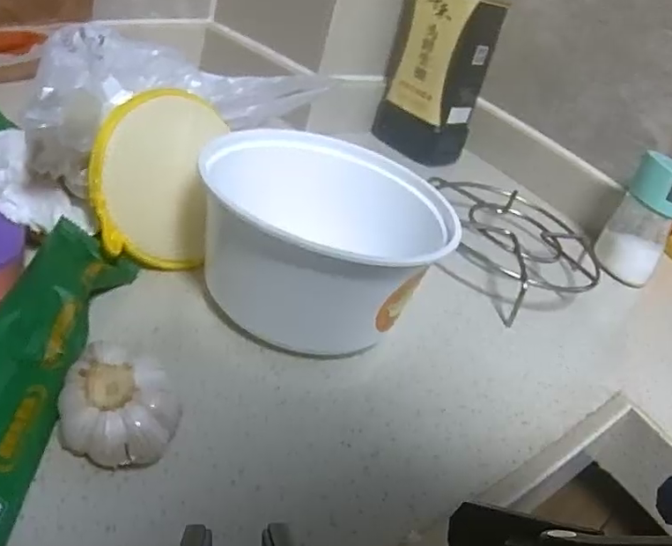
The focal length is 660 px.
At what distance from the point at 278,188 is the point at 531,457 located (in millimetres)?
219

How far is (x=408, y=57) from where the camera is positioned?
24.94 inches

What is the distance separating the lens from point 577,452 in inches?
13.91

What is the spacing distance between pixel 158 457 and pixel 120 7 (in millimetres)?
558

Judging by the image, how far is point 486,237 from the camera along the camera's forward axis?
563 mm

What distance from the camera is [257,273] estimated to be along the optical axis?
32.9 cm

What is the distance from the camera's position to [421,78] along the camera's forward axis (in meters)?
0.630

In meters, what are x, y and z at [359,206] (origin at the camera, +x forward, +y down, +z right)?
(0.421, -0.043, 0.016)

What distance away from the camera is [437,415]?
352mm

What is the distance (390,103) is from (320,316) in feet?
1.274

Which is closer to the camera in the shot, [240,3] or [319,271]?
[319,271]

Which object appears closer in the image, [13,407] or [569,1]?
[13,407]

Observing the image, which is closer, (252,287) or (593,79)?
(252,287)

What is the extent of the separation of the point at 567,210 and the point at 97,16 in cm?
53.1

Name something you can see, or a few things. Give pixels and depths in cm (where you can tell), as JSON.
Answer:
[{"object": "yellow lid", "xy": [158, 176], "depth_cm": 38.3}, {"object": "garlic bulb", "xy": [118, 405], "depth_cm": 25.2}, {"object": "white disposable bowl", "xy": [321, 243]}, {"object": "clear plastic bag", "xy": [122, 62]}]

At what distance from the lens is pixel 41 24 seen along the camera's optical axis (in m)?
0.595

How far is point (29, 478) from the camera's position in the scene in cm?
23.9

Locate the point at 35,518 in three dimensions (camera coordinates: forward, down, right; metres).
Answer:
(0.230, 0.096, -0.119)
